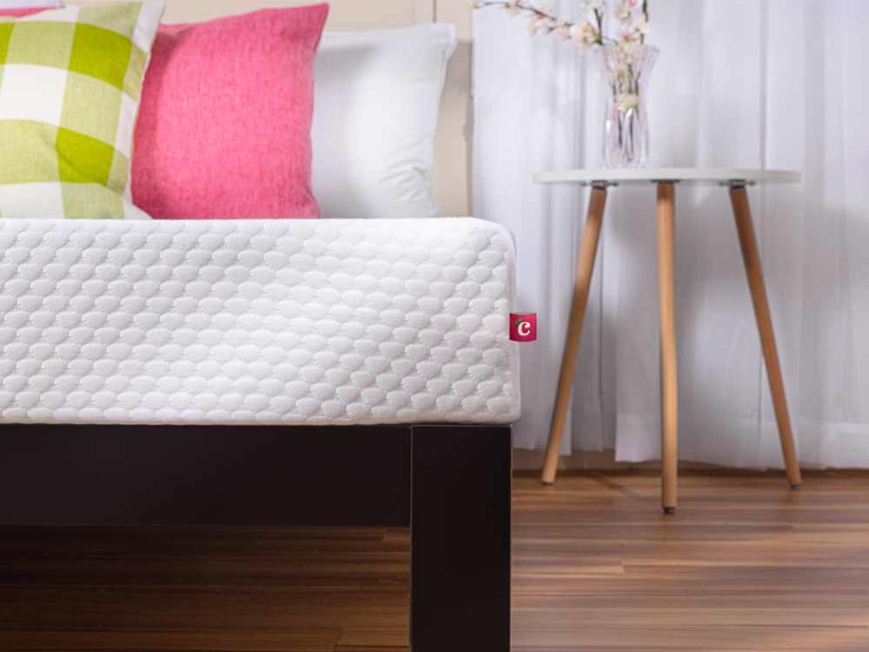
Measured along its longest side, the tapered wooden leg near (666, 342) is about 1.7 ft.
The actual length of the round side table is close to 1.8 ft.
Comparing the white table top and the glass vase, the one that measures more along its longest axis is the white table top.
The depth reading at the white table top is 6.6 ft.
